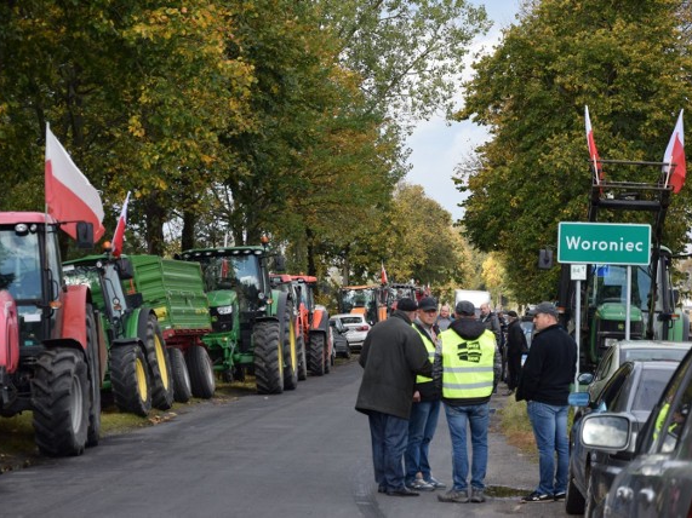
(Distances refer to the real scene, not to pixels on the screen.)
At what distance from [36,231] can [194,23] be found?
334 inches

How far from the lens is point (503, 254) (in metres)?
66.6

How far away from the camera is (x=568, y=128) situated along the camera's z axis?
161 ft

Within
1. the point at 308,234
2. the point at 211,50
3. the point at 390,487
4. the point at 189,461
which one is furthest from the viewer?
the point at 308,234

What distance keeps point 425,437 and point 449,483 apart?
0.64m

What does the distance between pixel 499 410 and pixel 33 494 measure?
13.4 metres

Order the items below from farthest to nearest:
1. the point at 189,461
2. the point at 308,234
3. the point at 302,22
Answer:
the point at 308,234 → the point at 302,22 → the point at 189,461

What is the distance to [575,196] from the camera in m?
47.6

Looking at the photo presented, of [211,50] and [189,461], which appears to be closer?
[189,461]

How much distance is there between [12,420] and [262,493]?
25.5 ft

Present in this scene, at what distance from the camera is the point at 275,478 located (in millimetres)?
14356

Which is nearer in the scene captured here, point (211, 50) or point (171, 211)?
point (211, 50)

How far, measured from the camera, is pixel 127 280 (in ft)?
80.7

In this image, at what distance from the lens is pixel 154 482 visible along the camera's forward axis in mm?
14004

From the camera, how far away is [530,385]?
1341 centimetres

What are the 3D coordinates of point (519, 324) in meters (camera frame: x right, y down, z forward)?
(2.95, 1.12, 24.76)

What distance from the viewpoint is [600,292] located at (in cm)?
2767

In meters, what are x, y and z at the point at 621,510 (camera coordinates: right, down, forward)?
(1.03, 0.94, 5.44)

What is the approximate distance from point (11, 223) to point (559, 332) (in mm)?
6615

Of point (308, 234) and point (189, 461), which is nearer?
point (189, 461)

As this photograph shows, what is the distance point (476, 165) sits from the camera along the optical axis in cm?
6031

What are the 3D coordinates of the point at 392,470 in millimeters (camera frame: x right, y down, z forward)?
(423, 1942, 13380)

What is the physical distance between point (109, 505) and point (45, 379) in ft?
13.8
